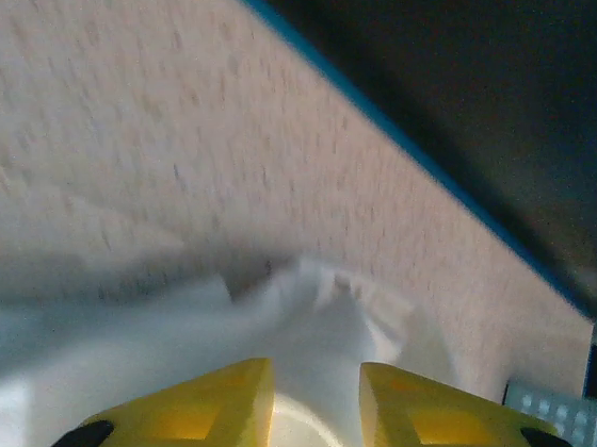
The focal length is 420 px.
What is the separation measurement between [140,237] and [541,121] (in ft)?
0.75

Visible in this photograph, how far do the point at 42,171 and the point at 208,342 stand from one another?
92 mm

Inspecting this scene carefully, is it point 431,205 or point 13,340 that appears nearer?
point 13,340

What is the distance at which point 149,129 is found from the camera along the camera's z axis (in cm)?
16.8

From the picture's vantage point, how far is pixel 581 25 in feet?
0.56

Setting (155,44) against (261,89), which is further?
(261,89)

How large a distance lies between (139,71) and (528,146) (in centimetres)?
24.0

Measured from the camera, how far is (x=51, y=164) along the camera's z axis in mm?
146

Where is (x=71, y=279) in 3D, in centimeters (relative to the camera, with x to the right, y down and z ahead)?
(-8.2, 2.0, 15.1)

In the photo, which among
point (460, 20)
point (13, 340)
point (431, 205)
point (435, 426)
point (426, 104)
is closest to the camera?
point (435, 426)

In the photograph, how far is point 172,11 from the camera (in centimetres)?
17.2

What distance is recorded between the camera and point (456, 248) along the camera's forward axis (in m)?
0.34

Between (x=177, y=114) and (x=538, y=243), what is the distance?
15.90 inches

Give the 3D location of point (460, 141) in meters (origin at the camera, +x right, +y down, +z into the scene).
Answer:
(0.115, -0.059, 0.292)

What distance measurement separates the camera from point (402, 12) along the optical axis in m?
0.20

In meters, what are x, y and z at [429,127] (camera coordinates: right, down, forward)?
(0.091, -0.067, 0.287)

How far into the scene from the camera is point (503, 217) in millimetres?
398

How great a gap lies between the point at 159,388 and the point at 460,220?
0.862 feet

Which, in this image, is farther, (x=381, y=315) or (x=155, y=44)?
(x=381, y=315)

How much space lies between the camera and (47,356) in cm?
14.2

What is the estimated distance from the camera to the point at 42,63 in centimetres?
14.3

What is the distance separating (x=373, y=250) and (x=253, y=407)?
0.20m

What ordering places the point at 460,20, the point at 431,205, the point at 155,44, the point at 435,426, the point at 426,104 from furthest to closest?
the point at 431,205 > the point at 426,104 > the point at 460,20 > the point at 155,44 > the point at 435,426
